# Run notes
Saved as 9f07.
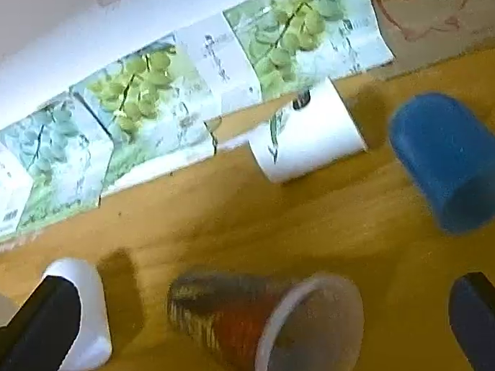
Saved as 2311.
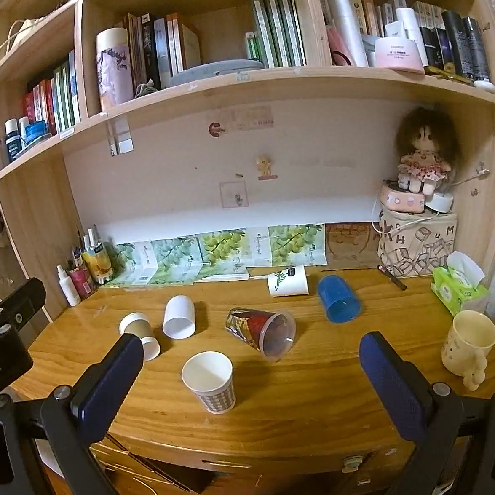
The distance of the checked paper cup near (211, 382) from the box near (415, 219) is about 535 mm.
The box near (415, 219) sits 510 mm from the camera.
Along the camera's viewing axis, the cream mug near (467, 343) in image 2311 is 278 mm out.
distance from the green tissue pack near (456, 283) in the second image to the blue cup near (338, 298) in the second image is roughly 271 mm
